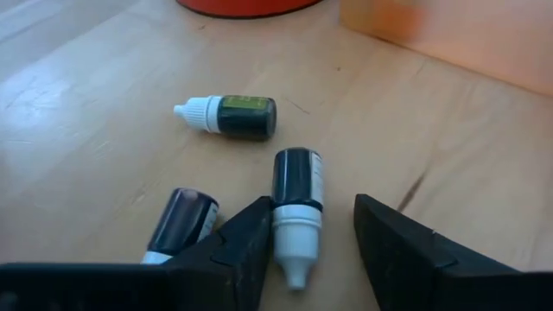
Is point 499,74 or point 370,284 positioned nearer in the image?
point 370,284

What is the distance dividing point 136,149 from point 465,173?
148 millimetres

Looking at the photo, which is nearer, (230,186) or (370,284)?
(370,284)

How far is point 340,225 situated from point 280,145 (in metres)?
0.045

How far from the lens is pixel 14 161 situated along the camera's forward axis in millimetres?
137

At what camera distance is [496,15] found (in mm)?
130

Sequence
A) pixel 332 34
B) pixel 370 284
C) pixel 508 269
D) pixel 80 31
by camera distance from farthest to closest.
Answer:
1. pixel 80 31
2. pixel 332 34
3. pixel 370 284
4. pixel 508 269

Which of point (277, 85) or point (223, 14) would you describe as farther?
point (223, 14)

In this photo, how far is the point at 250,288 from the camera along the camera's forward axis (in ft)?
0.238

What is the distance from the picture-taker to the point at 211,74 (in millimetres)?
164

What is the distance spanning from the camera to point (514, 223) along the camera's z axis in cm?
10.1

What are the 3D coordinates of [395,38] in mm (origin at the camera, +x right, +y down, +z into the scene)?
(69, -72, 166)

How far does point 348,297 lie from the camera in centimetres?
9.2

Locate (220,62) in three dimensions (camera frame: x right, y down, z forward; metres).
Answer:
(-0.035, -0.058, 0.170)

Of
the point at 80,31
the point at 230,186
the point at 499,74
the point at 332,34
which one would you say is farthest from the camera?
the point at 80,31

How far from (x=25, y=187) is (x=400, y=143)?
172 millimetres

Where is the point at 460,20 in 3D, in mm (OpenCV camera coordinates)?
(92, -70, 140)

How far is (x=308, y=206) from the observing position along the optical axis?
0.095 m

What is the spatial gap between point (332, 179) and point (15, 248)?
131 millimetres

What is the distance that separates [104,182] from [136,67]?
8.3 centimetres

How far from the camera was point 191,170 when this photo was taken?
125mm

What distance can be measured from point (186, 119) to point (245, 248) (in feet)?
0.279

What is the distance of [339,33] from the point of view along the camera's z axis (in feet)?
0.585
